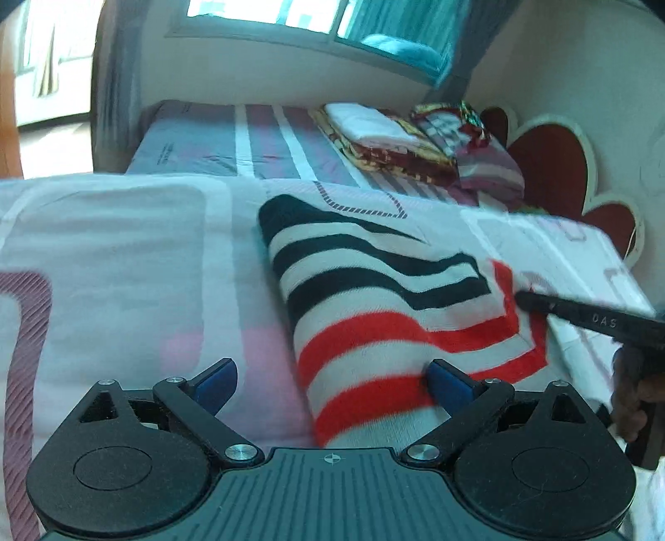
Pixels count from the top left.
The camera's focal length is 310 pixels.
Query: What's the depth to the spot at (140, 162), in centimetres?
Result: 78.8 centimetres.
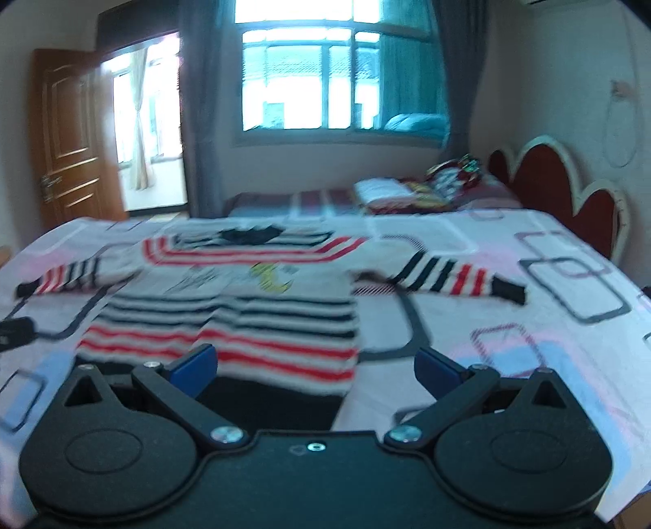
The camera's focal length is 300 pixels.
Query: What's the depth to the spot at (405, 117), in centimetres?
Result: 228.5 centimetres.
